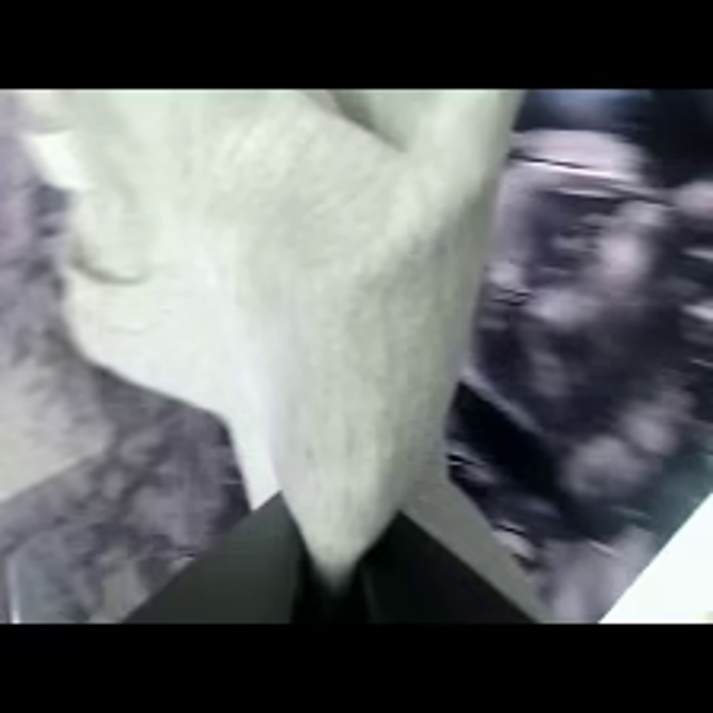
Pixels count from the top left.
Q1. Taking depth into account, what's the distance between the spot at pixel (259, 545) and the spot at pixel (526, 533)? A rough figure will do.
A1. 23 cm

Q2. Depth check: which is nearer the camera, the spot at pixel (526, 533) or the spot at pixel (211, 574)?
A2. The spot at pixel (211, 574)

Q3. Of the spot at pixel (552, 590) and the spot at pixel (259, 545), is the latter farther from the camera?
A3. No

Q4. Give the depth of the spot at pixel (421, 568) relative to the camera. A rough figure will do.
A4. 12 cm

Q5. How far are the spot at pixel (211, 574) and the spot at pixel (268, 564) from each other? A rough figure will do.
A5. 1 cm

Q6. Tell me how far into the scene the spot at pixel (268, 564) sits, measured from the camera. A rough figure will do.
A6. 12 cm

Q7. Guess how far the spot at pixel (237, 571) is from the lens. A rough figure will do.
A7. 11 cm

